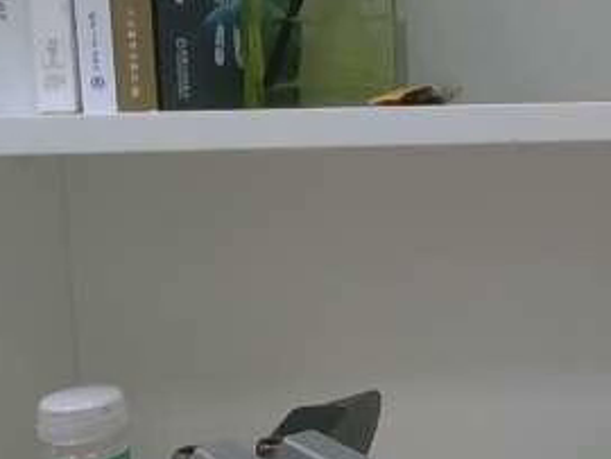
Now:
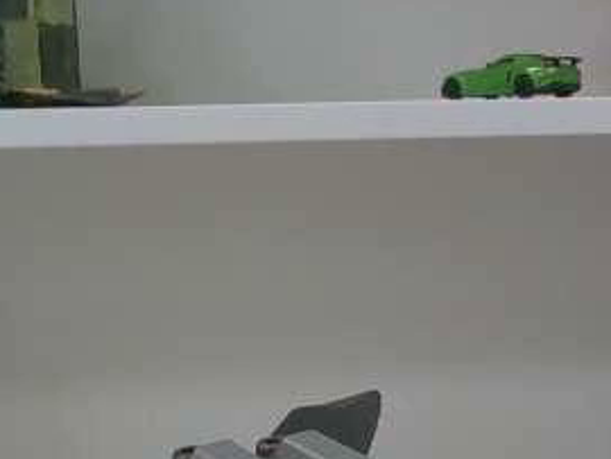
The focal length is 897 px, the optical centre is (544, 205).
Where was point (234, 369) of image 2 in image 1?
[508, 371]
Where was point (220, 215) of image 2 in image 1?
[500, 215]
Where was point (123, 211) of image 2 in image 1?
[403, 211]
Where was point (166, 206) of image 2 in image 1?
[446, 206]
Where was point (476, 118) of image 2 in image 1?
out of view
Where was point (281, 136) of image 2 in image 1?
out of view
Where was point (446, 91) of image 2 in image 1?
out of view
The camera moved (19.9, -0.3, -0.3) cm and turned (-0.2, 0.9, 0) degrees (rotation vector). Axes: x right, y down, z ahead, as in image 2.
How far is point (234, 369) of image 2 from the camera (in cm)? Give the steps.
Match in image 1: (508, 371)
Lens distortion: small
With the camera's turn undone = (508, 371) rotated by (0.2, -0.9, 0) degrees = (494, 368)
Shift in x = 494 − 234 = 260 px
Pixels from centre = 494 − 544 = -50 px
Depth = (focal length × move right − pixels from centre × move ahead) / shift = (897 × 19.9 − (-50) × (-0.3)) / 260 = (17850.3 − 15) / 260 = 17835.3 / 260 = 68.6 cm
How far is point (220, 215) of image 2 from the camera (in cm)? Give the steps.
Match in image 1: (500, 215)
Lens distortion: small
With the camera's turn undone = (500, 215) rotated by (0.2, -0.9, 0) degrees = (486, 212)
Shift in x = 486 − 220 = 266 px
Pixels from centre = 486 − 544 = -58 px
Depth = (focal length × move right − pixels from centre × move ahead) / shift = (897 × 19.9 − (-58) × (-0.3)) / 266 = (17850.3 − 17.4) / 266 = 17832.9 / 266 = 67.0 cm
